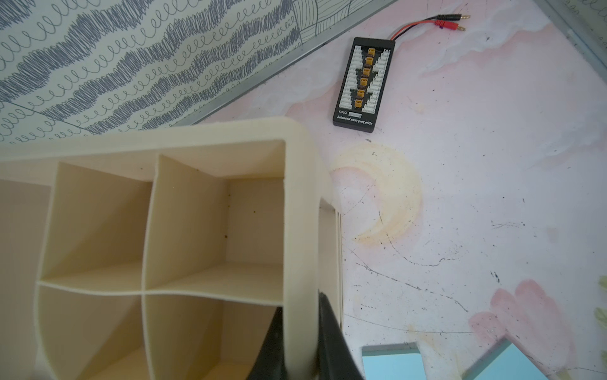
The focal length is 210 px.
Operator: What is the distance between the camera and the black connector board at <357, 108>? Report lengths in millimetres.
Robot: 347
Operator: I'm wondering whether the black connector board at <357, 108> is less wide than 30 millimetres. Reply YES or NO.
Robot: NO
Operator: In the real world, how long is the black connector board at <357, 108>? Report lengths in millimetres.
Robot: 146
